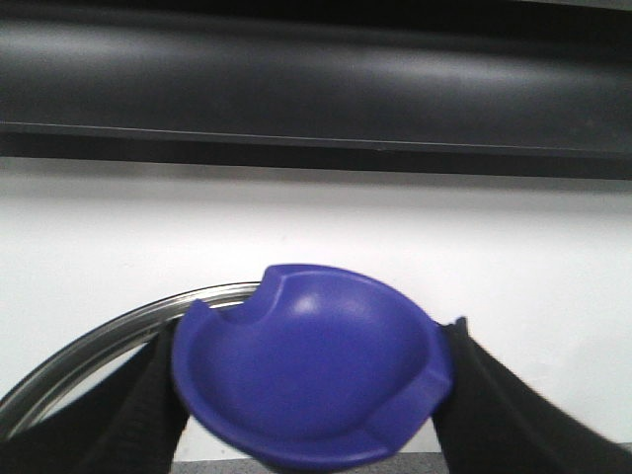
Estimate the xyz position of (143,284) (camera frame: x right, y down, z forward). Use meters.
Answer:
(-0.146, 0.057, 0.414)

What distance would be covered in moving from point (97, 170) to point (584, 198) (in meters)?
0.418

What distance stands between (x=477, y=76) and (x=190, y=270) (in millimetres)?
274

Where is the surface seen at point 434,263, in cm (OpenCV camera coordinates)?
(10.6, 4.1, 44.1)

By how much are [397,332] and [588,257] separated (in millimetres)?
413

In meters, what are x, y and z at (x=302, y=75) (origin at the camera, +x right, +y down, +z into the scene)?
(-0.010, -0.097, 0.333)

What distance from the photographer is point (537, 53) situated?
1.177 ft

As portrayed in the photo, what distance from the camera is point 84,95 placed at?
310 mm

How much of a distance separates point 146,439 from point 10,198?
36.8cm

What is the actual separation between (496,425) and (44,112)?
1.023 feet

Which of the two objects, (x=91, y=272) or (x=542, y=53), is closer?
(x=542, y=53)

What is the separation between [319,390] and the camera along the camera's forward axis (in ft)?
0.351

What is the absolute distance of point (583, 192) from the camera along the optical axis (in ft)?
1.447

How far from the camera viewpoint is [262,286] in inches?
4.89

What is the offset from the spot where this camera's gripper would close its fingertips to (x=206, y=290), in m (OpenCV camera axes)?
(-0.040, -0.006, 0.063)

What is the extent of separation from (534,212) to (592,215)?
0.186ft

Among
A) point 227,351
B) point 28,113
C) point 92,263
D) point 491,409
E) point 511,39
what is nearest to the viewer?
point 491,409

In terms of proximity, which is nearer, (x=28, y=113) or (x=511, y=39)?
(x=28, y=113)

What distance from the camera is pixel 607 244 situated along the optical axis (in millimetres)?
457

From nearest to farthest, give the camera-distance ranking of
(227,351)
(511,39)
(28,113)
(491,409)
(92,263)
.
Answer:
(491,409) < (227,351) < (28,113) < (511,39) < (92,263)

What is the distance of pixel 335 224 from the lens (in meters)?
0.421

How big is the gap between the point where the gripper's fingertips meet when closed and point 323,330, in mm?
6

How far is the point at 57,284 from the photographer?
0.405 m

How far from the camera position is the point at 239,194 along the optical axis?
40.3cm

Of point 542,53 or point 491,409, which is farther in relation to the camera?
point 542,53

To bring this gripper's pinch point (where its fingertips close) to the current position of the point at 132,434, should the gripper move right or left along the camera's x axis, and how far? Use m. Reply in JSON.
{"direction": "left", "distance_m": 0.028}

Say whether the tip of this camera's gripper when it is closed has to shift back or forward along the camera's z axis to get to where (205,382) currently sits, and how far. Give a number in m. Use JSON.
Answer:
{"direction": "back", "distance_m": 0.018}
